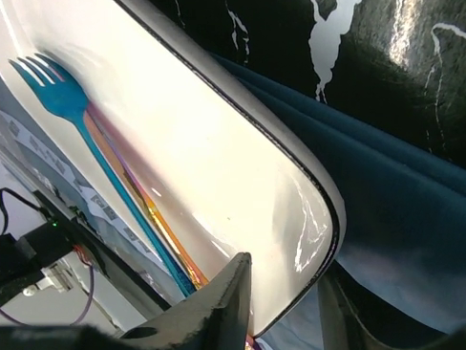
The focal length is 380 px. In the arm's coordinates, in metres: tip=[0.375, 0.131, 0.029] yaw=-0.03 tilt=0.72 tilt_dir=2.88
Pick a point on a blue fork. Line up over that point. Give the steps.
Blue fork: at (61, 96)
Spot straight below the gripper: (296, 249)
Offset right in the image ~ -0.157 m
Offset up in the image ~ 0.027 m
Image right, in the arm's axes = (cos(yaw), sin(yaw)) = (cos(-0.03), sin(-0.03)) = (1.000, -0.030)
Image up, in the arm's axes = (-sin(yaw), cos(yaw)) = (0.030, 1.000)
Move = offset right * image right + offset up * image up = -0.157 * (1.000, -0.030) + 0.027 * (0.030, 1.000) = (-0.156, 0.032) m
Goal = tip + move = (0.375, 0.131) + (-0.156, 0.032) = (0.219, 0.163) m
Length of the move = sqrt((-0.156)**2 + 0.032**2) = 0.159 m
Lined up to begin with (within 0.02 m)? 0.159 >= 0.02, so no
